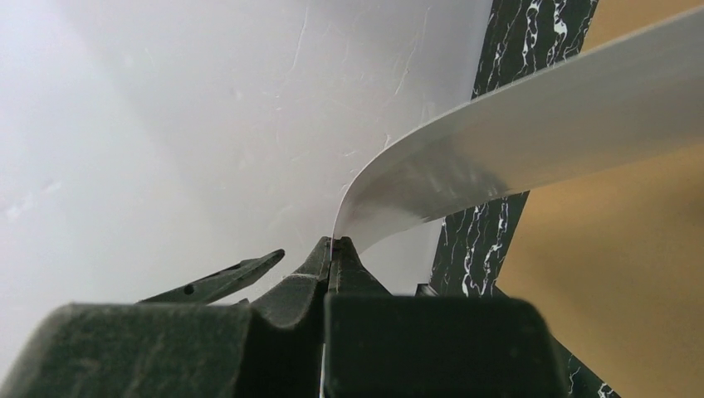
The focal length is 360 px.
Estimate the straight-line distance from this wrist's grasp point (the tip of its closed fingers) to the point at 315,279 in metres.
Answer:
0.053

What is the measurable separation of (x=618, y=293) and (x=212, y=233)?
1.911 ft

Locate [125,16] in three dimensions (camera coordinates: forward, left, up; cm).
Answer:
(51.6, 32.9, 27.0)

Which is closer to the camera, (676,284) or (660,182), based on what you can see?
(676,284)

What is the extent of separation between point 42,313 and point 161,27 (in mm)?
500

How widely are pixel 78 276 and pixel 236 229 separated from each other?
261 millimetres

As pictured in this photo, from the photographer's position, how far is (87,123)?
53.6cm

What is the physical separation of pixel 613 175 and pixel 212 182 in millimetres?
564

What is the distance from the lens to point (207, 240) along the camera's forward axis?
0.625 metres

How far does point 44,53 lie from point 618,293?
78.7 cm

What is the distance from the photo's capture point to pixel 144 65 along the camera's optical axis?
53.7 centimetres

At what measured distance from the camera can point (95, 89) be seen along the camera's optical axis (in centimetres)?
52.8

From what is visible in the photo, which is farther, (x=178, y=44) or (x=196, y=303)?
(x=178, y=44)

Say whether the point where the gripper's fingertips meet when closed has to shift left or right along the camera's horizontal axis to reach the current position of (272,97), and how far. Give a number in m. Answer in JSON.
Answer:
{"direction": "left", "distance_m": 0.125}

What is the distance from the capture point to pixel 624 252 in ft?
1.224

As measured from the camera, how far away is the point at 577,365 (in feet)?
1.354

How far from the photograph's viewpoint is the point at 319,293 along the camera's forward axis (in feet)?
0.286

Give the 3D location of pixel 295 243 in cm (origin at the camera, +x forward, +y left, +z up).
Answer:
(66.9, 10.5, -7.5)

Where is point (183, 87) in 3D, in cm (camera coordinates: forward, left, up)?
(55.8, 26.5, 18.0)

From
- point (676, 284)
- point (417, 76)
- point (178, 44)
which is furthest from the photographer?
point (417, 76)

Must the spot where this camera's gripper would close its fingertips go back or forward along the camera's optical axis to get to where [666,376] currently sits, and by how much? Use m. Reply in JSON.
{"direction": "forward", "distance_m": 0.178}

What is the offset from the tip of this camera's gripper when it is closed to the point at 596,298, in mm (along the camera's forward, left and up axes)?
(248, -279, -89)

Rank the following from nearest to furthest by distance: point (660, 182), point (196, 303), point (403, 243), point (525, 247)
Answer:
point (196, 303) → point (660, 182) → point (525, 247) → point (403, 243)

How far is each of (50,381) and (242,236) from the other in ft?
2.086

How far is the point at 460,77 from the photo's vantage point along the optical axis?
0.675m

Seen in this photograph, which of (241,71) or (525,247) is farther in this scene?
(241,71)

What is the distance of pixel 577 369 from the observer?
0.412 meters
